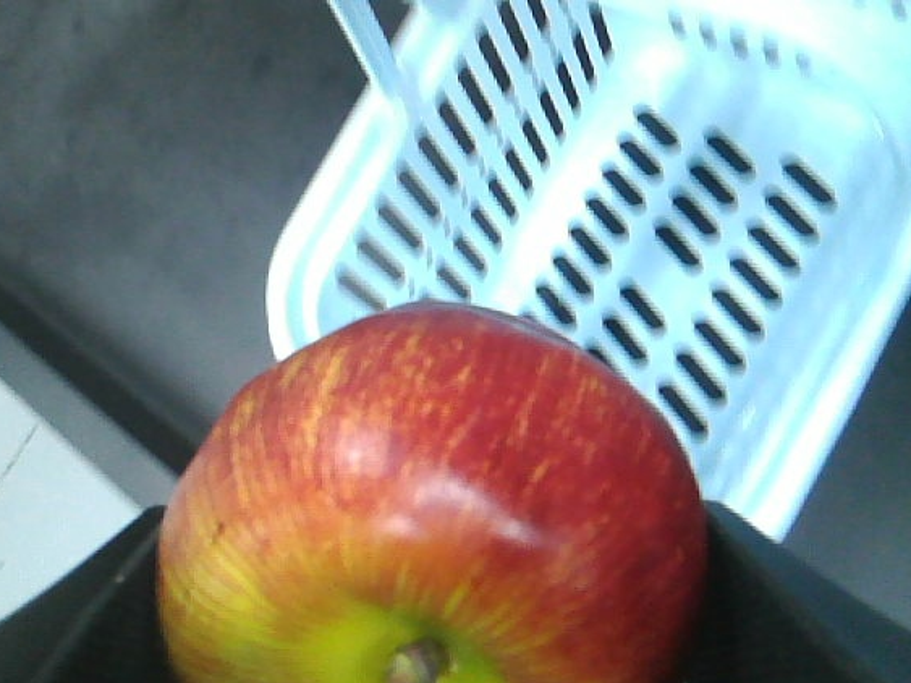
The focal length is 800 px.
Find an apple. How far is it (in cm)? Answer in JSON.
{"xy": [434, 533], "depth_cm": 8.2}
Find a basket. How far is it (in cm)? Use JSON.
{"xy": [699, 185], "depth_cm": 40.4}
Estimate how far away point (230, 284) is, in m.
0.490
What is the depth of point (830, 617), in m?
0.084
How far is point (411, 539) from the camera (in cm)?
8.2
